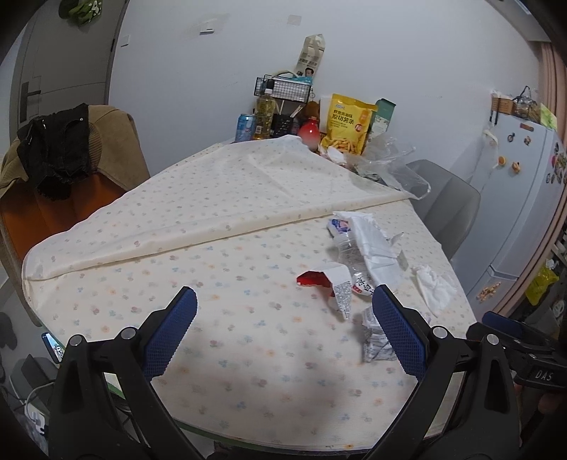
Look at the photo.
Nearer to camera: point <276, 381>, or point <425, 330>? point <425, 330>
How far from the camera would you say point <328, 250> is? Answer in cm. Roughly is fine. approximately 33 cm
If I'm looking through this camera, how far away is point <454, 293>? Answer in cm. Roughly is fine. approximately 24 cm
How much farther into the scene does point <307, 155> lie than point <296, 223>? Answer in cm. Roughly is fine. approximately 26 cm
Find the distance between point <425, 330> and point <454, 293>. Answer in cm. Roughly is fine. approximately 28 cm
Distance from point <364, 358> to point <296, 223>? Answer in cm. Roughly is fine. approximately 24 cm
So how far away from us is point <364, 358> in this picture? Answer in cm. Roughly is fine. approximately 18 cm
